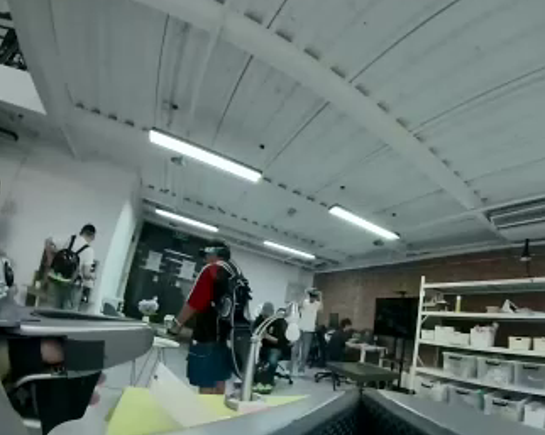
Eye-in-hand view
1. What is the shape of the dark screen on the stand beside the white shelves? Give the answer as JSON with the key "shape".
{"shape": "rectangular"}
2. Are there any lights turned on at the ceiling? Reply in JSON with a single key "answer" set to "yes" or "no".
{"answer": "yes"}
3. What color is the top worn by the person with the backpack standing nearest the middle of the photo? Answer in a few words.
Red and black
4. Is it the spot at pixel (148, 413) or pixel (444, 44) that's closer to the camera?
the spot at pixel (148, 413)
5. Please report the distance between the lens and pixel (466, 251).
10.8 feet
6. What's the distance from my viewpoint to pixel (544, 117)?
4.2 feet
